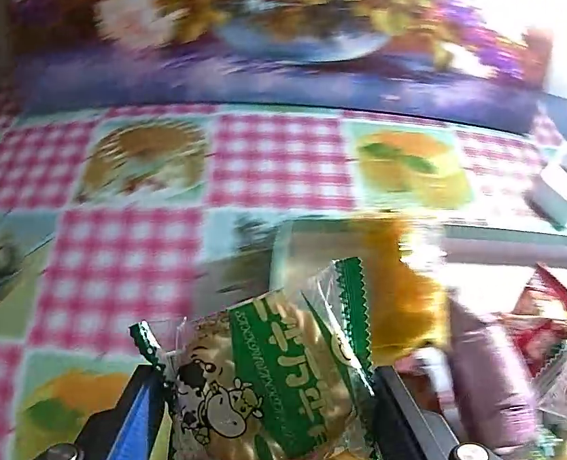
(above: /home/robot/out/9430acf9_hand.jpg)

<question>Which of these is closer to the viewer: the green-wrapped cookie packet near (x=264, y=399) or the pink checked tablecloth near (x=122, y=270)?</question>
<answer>Looks like the green-wrapped cookie packet.</answer>
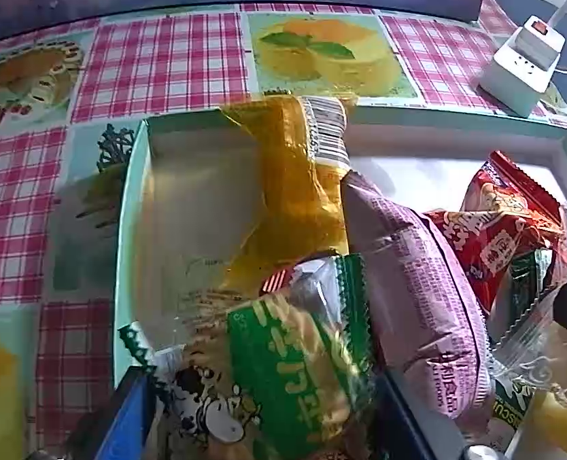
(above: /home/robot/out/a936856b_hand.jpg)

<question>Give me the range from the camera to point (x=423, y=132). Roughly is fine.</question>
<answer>Somewhere near 10 inches.</answer>
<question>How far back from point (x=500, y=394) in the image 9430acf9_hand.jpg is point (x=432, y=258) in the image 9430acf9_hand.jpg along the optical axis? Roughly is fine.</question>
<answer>My estimate is 3 inches.</answer>
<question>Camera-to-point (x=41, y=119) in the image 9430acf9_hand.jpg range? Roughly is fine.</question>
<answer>Approximately 16 inches.</answer>
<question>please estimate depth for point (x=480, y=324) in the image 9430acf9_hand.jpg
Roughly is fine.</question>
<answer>Looks like 8 inches.</answer>
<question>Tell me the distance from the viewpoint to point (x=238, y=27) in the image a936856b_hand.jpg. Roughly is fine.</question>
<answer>Roughly 12 inches from the viewpoint.</answer>
